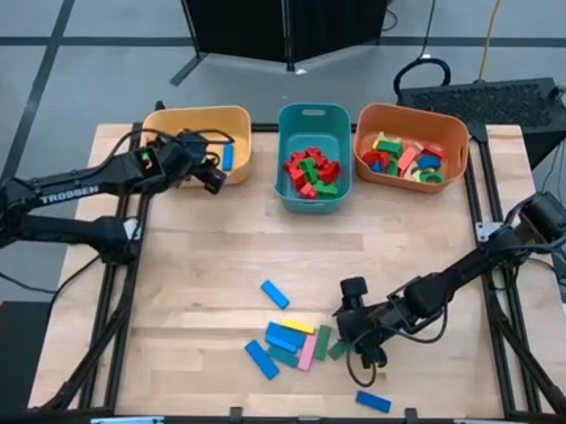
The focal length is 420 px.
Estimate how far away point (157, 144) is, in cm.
92.2
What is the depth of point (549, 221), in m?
0.655
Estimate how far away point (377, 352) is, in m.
0.855
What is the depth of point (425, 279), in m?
0.743
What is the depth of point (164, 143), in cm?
91.6
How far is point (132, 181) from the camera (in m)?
0.756
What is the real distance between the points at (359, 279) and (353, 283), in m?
0.024
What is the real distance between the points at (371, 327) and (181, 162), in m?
0.462
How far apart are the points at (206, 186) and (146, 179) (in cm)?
17.1
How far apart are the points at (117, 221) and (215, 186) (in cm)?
23.8
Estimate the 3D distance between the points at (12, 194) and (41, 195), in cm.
4.0
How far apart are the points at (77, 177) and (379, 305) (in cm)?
61.1
